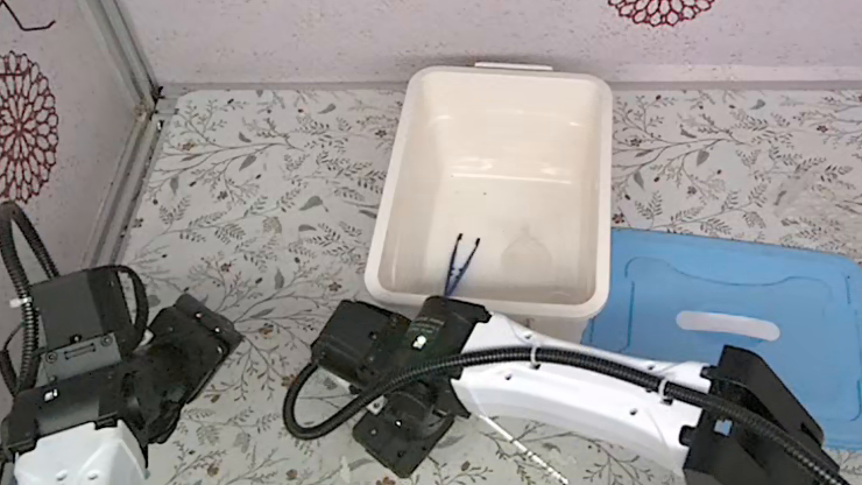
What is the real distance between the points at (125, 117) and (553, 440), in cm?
79.4
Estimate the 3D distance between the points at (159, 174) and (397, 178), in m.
0.42
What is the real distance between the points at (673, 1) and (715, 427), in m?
0.73
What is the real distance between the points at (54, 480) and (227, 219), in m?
0.61
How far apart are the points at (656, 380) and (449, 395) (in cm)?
15.9
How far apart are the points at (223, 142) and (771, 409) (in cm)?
86.7
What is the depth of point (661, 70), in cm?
127.9
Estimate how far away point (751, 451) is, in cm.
53.5
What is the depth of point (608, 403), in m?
0.57
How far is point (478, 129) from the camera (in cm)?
105.5
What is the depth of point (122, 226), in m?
1.11
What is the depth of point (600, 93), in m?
1.01
